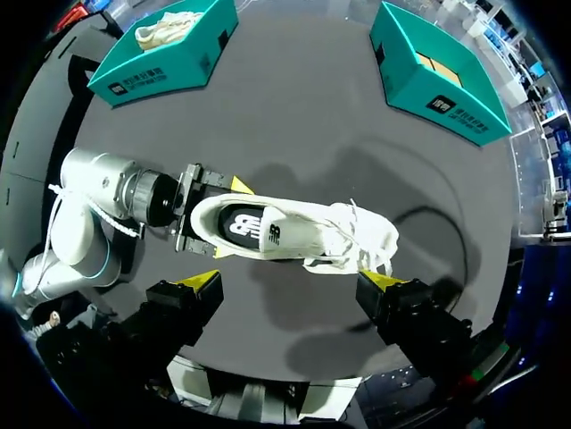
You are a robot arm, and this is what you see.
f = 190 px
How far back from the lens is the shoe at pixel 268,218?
approximately 8.3 in
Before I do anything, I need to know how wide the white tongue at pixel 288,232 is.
approximately 1.7 in
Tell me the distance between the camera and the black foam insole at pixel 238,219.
approximately 10.3 in
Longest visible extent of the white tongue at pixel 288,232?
approximately 2.8 in
